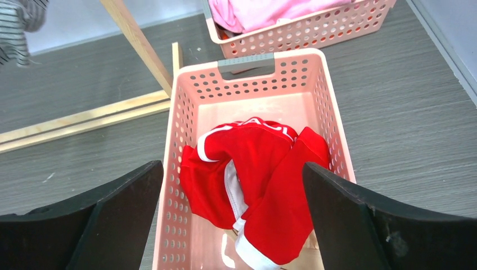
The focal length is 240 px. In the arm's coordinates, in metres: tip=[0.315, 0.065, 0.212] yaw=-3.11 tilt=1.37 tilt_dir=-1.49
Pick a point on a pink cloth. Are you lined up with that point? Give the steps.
Pink cloth: pixel (244, 16)
Going straight down, the gripper lands at: (254, 206)
Error right in the image ≈ -0.005 m
Error up in the image ≈ 0.297 m
Image right, in the arm's axes = (cos(yaw), sin(yaw)) = (cos(-3.11), sin(-3.11)) = (-1.000, -0.032)
Image up, in the arm's axes = (-sin(yaw), cos(yaw)) = (0.032, -1.000)
Move = error right × image right + error up × image up = -0.005 × (-1.000, -0.032) + 0.297 × (0.032, -1.000) = (0.015, -0.297) m
Goal = tip + move = (0.315, 0.065) + (0.015, -0.297) = (0.330, -0.232) m
Length of the move = √(0.015² + (-0.297)²) = 0.297 m
Lined up (within 0.02 m)? 0.297 ≥ 0.02, so no
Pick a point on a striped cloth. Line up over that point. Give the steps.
Striped cloth: pixel (22, 12)
Going straight down, the gripper lands at: (254, 206)
Error right in the image ≈ -0.219 m
Error up in the image ≈ 0.180 m
Image right, in the arm's axes = (cos(yaw), sin(yaw)) = (cos(-3.11), sin(-3.11)) = (-1.000, -0.032)
Image up, in the arm's axes = (-sin(yaw), cos(yaw)) = (0.032, -1.000)
Move = error right × image right + error up × image up = -0.219 × (-1.000, -0.032) + 0.180 × (0.032, -1.000) = (0.225, -0.173) m
Goal = tip + move = (0.315, 0.065) + (0.225, -0.173) = (0.540, -0.108) m
Length of the move = √(0.225² + (-0.173)²) = 0.284 m
Already lined up (within 0.02 m)? 0.284 ≥ 0.02, so no
